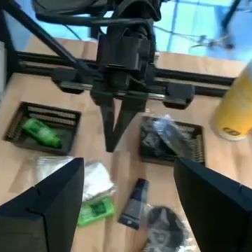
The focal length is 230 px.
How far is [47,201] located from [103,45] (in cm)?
21.3

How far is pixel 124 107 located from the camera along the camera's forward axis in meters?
0.29

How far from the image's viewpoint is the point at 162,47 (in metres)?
2.19

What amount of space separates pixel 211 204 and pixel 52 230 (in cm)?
5.1

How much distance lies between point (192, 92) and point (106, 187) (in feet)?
0.99

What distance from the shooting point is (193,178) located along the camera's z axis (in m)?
0.09

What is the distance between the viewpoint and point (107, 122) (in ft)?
0.96

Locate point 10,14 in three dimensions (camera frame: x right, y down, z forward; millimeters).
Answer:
(-278, -268, 523)

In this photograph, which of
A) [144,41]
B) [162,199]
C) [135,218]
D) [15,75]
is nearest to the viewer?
[144,41]

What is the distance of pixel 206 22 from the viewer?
256.3 cm

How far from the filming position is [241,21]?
2.68 m

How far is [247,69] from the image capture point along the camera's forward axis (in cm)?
50.5

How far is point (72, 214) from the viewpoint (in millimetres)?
82

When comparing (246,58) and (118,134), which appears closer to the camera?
(118,134)

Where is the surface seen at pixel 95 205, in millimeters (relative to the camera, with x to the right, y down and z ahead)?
(-63, 163, 460)

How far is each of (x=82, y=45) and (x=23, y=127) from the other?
0.37 m

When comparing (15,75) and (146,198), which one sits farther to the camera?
(15,75)

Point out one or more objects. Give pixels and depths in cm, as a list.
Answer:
- dark blue tube (133,204): 47.8 cm
